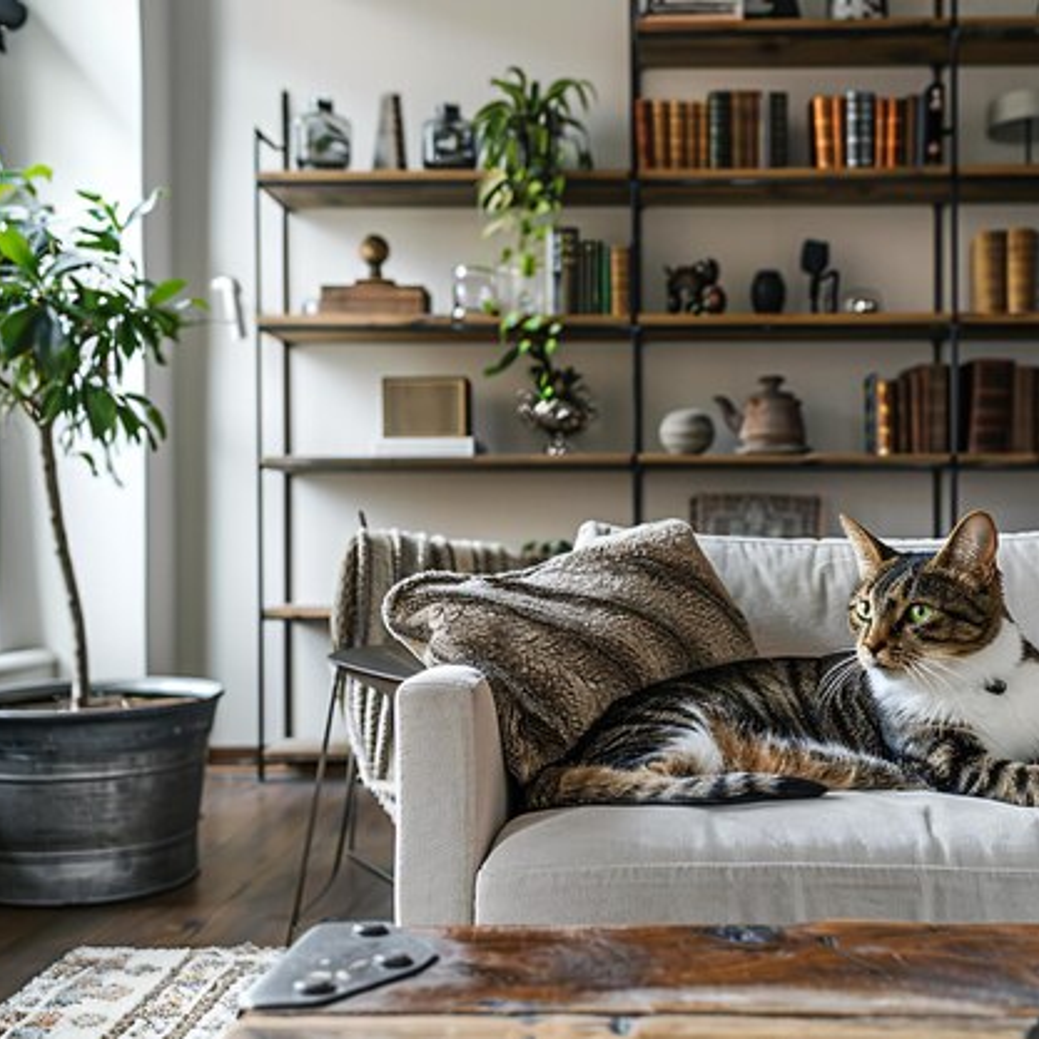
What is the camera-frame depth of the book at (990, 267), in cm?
402.0
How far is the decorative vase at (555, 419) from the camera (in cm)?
410.9
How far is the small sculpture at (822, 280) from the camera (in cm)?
415.2
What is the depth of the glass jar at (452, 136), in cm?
407.0
